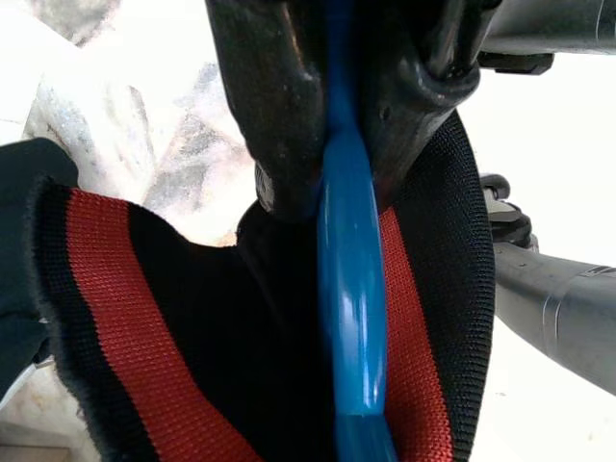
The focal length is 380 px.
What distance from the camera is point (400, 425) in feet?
0.228

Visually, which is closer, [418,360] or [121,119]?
[418,360]

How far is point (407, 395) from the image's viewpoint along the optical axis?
0.238 ft

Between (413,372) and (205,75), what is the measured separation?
0.794m

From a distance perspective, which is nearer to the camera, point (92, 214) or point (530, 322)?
point (92, 214)

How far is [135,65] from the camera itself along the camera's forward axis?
30.60 inches

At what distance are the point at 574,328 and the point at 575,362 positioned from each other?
24 millimetres

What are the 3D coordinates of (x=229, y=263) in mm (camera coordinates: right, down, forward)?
(-22, 8, 106)

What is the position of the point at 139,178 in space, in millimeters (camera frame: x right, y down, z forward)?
(-377, -127, 851)

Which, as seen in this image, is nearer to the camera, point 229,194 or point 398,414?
point 398,414

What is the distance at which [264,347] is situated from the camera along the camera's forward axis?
9.1 centimetres

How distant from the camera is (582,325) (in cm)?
25.3

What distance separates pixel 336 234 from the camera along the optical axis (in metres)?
0.060

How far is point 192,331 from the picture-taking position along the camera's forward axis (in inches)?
3.21

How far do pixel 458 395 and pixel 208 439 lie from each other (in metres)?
0.048

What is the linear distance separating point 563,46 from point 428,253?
0.954 feet

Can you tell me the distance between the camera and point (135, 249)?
8.4 centimetres
